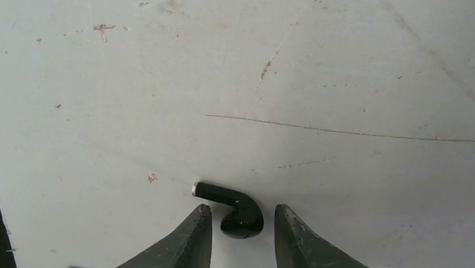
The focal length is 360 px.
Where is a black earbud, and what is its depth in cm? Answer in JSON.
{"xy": [243, 222], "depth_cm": 14.9}
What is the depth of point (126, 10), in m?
0.122
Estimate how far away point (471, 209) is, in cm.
14.3
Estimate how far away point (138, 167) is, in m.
0.148
